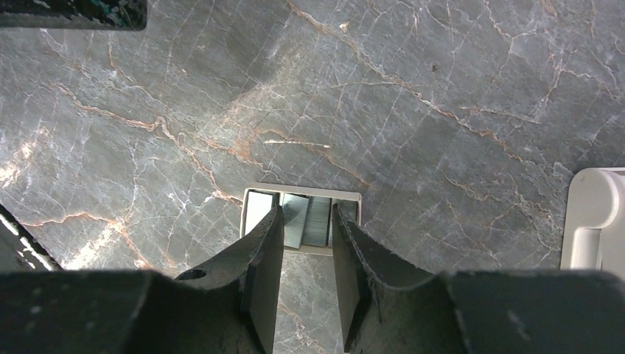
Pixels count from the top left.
What's the distance from my viewpoint to pixel (282, 212)?
A. 12.6 inches
B. 8.8 inches
C. 6.2 inches
=> C.
Work out how far pixel (441, 255) is from the camera's viewpoint.
A. 11.6 inches
B. 1.9 inches
C. 3.5 inches
D. 6.4 inches
=> D.
Please determine how far apart pixel (282, 212) and pixel (621, 230) are.
A. 3.5 inches
B. 13.3 inches
C. 8.5 inches
D. 5.5 inches
=> D.
What distance is pixel (254, 136) from the camera at?
A. 3.3 inches
B. 12.2 inches
C. 6.4 inches
=> C.
From pixel (622, 206), how far is pixel (441, 255)?
A. 2.8 inches
B. 4.7 inches
=> A.
Pixel (197, 13) to pixel (539, 175), how far?
A. 4.3 inches
B. 7.1 inches
=> B.
What distance separates pixel (621, 230) from the camera?
A. 4.8 inches
B. 44.3 inches
C. 10.1 inches
D. 21.2 inches
=> A.
Figure out whether pixel (622, 206) or pixel (539, 175) is nearer the camera.
A. pixel (539, 175)
B. pixel (622, 206)
=> B.
